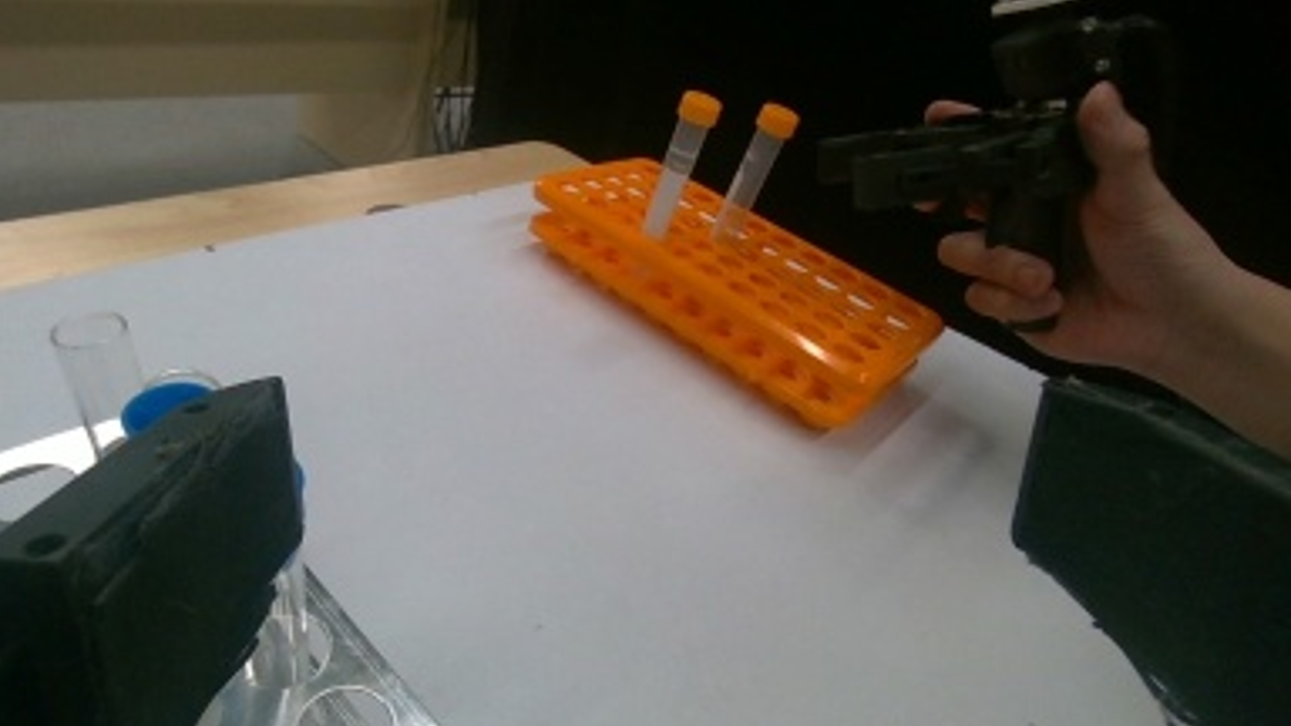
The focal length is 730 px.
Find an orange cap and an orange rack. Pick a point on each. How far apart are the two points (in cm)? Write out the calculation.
Orange cap: pixel (700, 109), depth ~ 38.1 cm
Orange rack: pixel (758, 297), depth ~ 40.1 cm
Gap in the image plane ~ 10.2 cm
Depth gap = 40.1 - 38.1 = 2.0 cm
Straight-line distance = sqrt(gap in the image plane**2 + depth gap**2) = sqrt(10.2**2 + 2.0**2) = 10.4 cm
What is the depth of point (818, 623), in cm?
28.9
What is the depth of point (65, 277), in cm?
35.0
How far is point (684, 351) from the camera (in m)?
0.430
